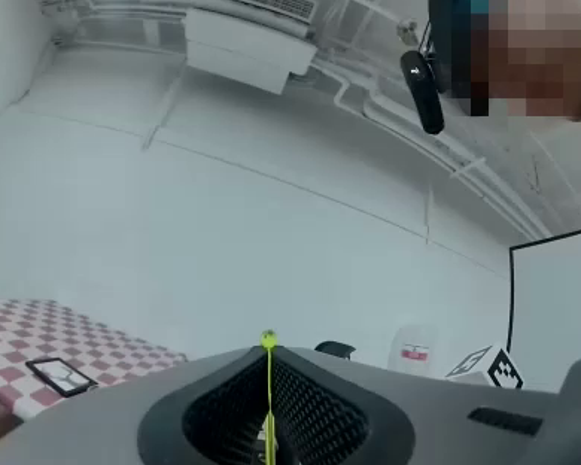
The range from the camera to the point at (64, 300) is 3 feet.
The range from the camera to the point at (88, 201) is 4 feet.
The range from the camera to the point at (391, 182) is 7 feet.
